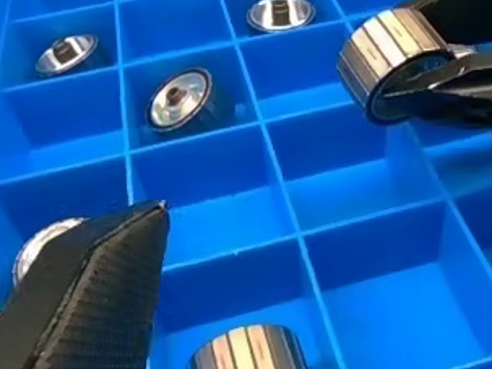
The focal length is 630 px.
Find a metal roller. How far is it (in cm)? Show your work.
Location: (397, 44)
Edge pixels: (356, 98), (430, 24)
Size in the image = √((430 - 356)² + (98 - 24)²) = 105 px
Real size ≈ 3.1 cm
Distance = focal length · real size / size in the image = 630 · 3.1 / 105 = 18.6 cm
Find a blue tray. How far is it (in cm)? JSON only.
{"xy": [429, 260], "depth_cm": 22.3}
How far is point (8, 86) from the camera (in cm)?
26.6
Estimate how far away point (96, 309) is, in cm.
7.5
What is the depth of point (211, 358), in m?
0.17
